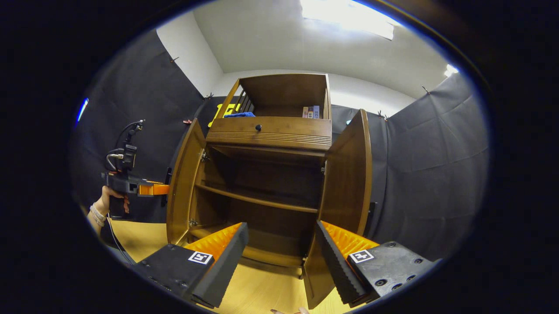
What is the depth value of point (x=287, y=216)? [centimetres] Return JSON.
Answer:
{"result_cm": 76.8}
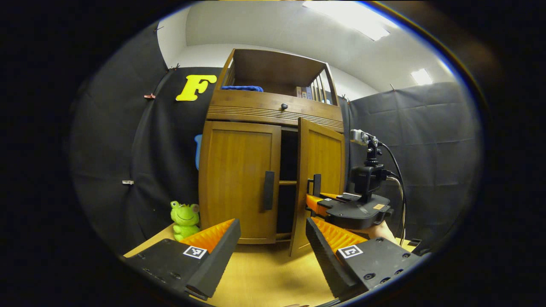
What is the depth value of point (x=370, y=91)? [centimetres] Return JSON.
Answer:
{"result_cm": 202.1}
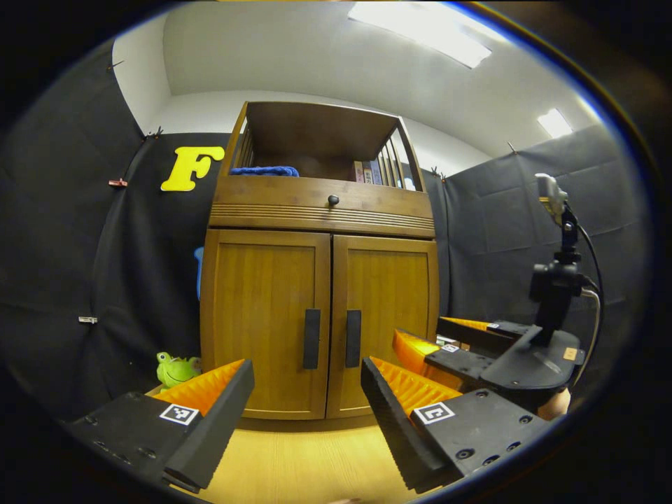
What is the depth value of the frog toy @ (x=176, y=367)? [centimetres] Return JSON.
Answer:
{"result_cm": 42.0}
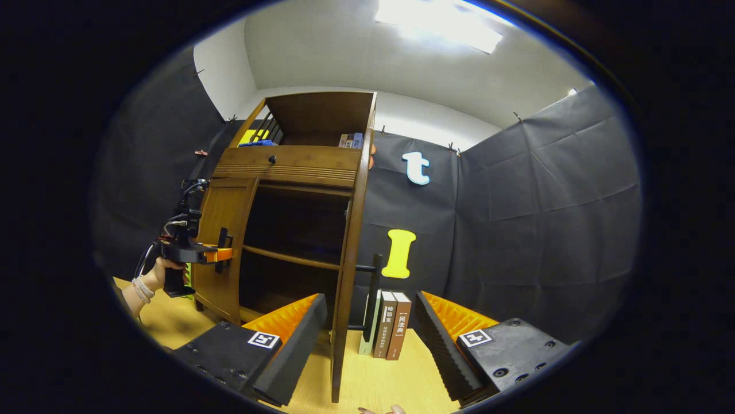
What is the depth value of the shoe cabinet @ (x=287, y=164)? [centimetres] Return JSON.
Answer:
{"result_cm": 51.3}
